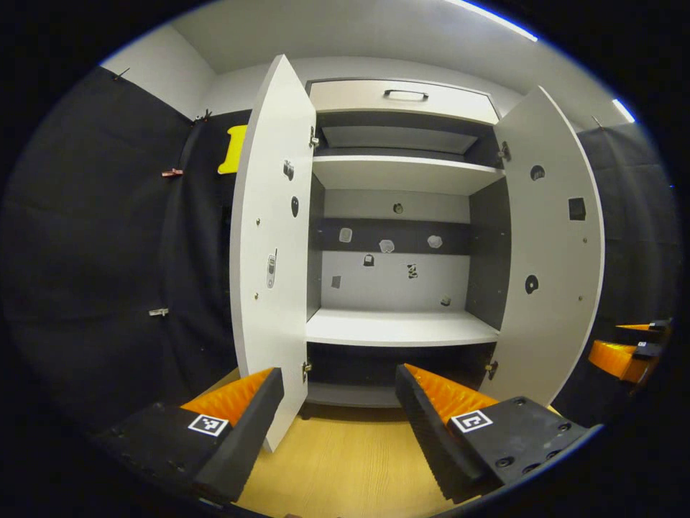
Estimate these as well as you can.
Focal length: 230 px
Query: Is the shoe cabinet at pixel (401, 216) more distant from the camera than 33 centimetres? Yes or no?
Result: Yes.
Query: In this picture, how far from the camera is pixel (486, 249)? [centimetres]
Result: Around 53.2 centimetres.
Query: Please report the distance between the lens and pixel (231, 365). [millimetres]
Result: Around 825 millimetres.
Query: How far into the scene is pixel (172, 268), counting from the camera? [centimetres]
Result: Around 79.0 centimetres.
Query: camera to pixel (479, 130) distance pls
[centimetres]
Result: Around 43.7 centimetres.
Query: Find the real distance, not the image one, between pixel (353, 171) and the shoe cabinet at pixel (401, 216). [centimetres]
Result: Around 24.7 centimetres.
